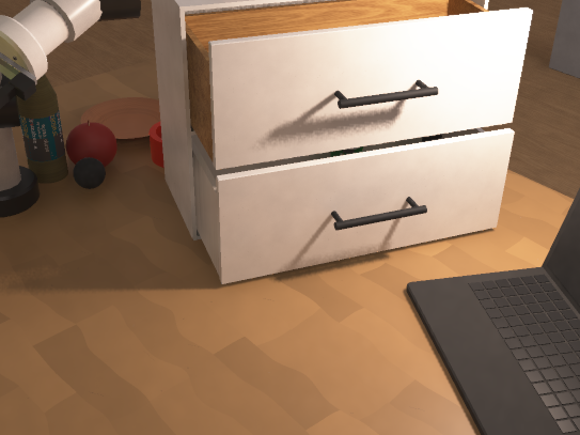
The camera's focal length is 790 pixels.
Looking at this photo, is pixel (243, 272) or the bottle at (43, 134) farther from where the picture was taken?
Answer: bottle at (43, 134)
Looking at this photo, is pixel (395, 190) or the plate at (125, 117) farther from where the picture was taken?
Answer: plate at (125, 117)
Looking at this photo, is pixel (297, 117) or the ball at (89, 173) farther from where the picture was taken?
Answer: ball at (89, 173)
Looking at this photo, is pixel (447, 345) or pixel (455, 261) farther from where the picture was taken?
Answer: pixel (455, 261)
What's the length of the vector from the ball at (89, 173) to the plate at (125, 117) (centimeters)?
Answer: 26.9
